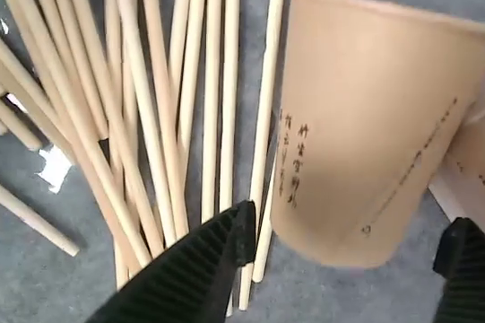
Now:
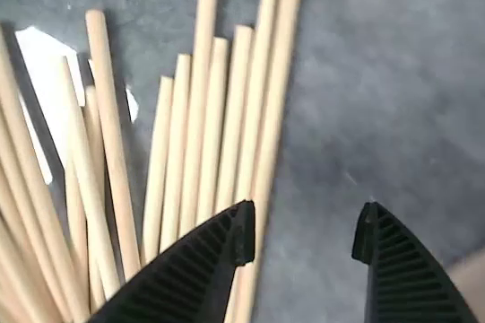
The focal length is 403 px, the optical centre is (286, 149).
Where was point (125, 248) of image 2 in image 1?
[156, 61]
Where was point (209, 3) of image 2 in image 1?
out of view
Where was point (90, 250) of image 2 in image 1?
[126, 65]
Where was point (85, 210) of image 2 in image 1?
[122, 24]
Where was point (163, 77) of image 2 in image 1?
out of view
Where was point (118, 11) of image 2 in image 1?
out of view
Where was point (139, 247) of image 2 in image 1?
[168, 65]
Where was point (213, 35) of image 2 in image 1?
out of view
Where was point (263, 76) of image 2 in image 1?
out of view
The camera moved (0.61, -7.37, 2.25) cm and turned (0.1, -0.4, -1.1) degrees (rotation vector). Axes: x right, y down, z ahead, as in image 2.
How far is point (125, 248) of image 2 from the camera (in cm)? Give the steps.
Same point in image 1: (156, 61)
Lens distortion: small
With the camera's turn undone = (156, 61) rotated by (-0.1, 0.4, 1.1) degrees = (161, 59)
Parallax in y = 59 − 248 = -189 px
Pixels from centre = 59 − 149 = -90 px
Depth = (focal length × move down − pixels from centre × move ahead) ÷ parallax = (403 × (-7.37) − (-90) × 2.25) ÷ (-189) = (-2970.11 − (-202.5)) ÷ (-189) = -2767.61 ÷ (-189) = 14.6 cm
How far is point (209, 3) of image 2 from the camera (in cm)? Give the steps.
Same point in image 1: out of view, so can't triangulate
Depth ≈ 13.1 cm
